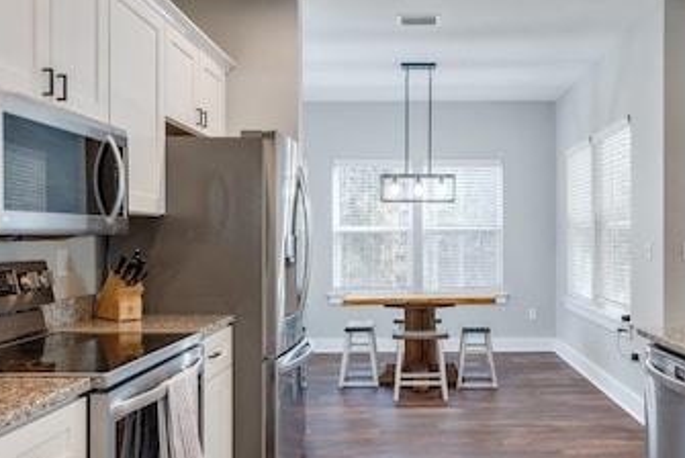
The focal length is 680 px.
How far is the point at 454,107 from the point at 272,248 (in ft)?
14.9

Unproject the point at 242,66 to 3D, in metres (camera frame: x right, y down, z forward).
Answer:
(-0.58, -0.97, 4.21)

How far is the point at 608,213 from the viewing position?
531 cm

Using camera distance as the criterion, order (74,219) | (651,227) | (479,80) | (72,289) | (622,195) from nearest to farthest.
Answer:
(74,219)
(72,289)
(651,227)
(622,195)
(479,80)

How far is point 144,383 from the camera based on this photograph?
2036 millimetres

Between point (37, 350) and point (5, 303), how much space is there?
259mm

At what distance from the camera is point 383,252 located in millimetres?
7335

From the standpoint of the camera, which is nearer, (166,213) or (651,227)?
(166,213)

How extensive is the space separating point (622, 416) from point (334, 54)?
3.49m

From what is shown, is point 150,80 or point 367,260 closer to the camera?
point 150,80

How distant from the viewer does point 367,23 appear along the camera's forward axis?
4712mm

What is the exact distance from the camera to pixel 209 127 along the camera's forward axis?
390 centimetres

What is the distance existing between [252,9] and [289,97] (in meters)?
0.57

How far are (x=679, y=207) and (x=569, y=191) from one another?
105 inches

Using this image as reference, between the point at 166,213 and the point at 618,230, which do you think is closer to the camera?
the point at 166,213

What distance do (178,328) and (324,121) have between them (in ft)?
16.2

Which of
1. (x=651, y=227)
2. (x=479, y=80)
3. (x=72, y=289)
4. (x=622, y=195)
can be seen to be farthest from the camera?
(x=479, y=80)

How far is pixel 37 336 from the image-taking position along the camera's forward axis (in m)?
2.57

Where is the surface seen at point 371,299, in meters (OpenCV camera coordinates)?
(0.25, 0.57, 5.49)

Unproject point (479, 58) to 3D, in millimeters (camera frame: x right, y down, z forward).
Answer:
(1133, -1394, 5507)

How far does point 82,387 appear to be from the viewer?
1.76m

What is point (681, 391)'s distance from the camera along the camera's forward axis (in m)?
1.99

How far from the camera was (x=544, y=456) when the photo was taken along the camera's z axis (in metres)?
3.69
